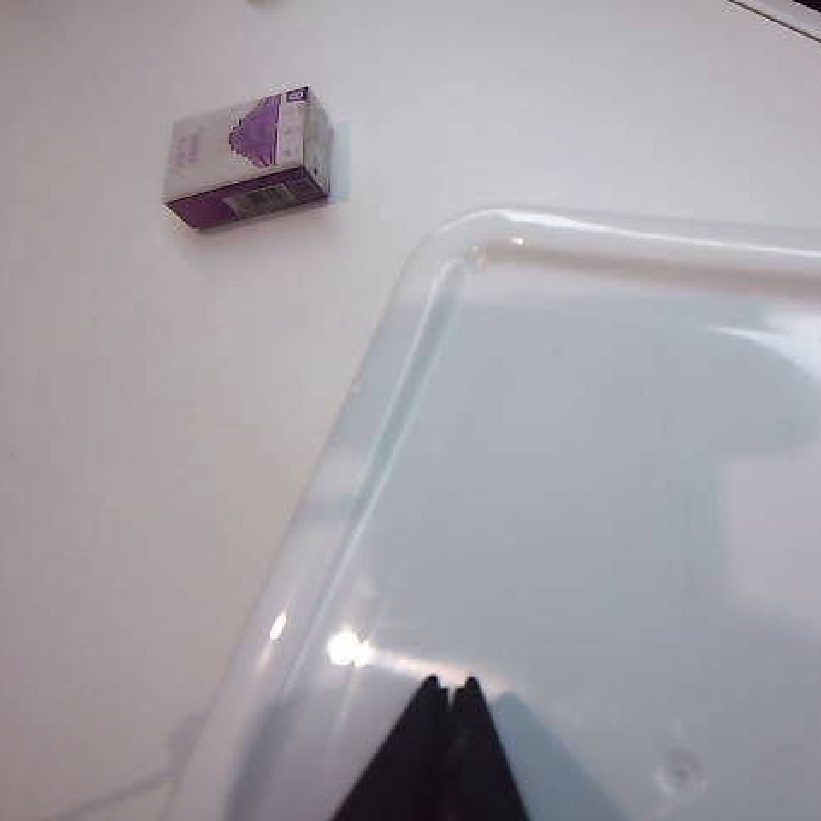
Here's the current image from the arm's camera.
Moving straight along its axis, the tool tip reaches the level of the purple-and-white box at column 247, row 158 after 31.4 cm.
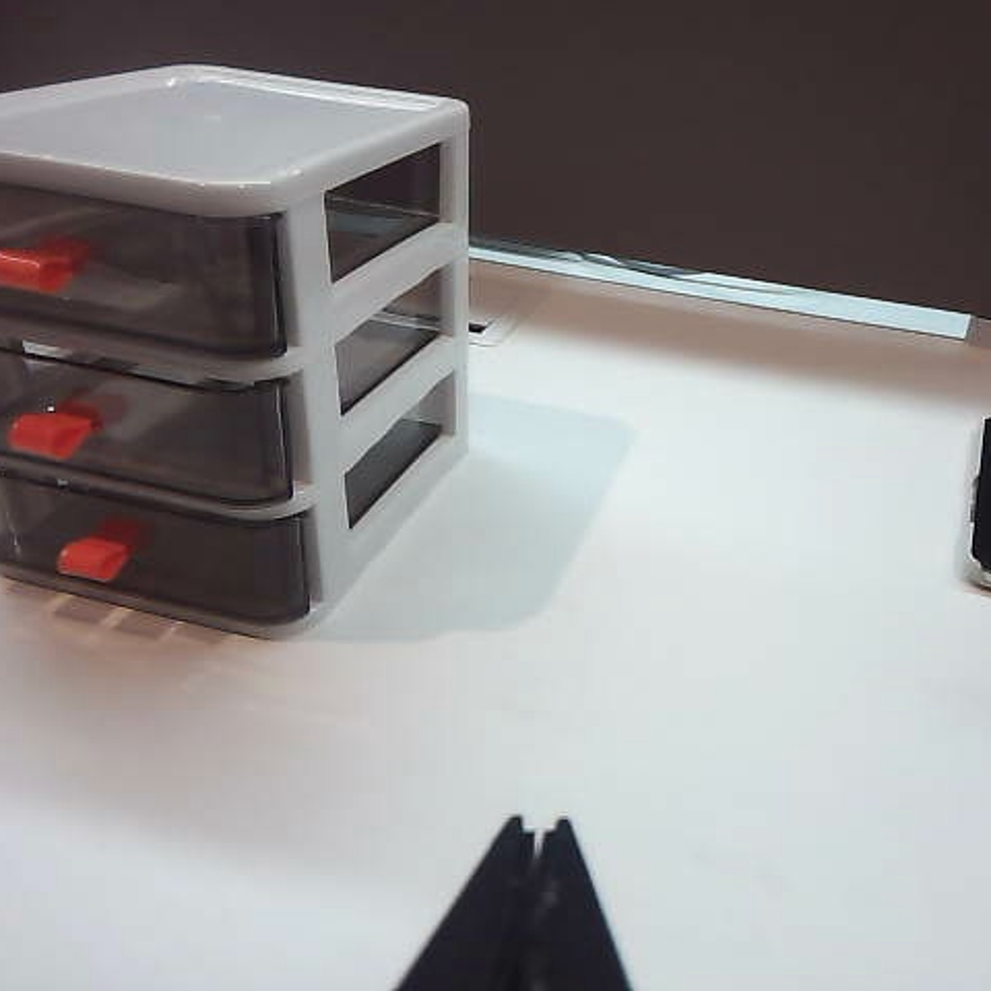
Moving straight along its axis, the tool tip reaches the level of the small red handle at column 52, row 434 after 18.3 cm.
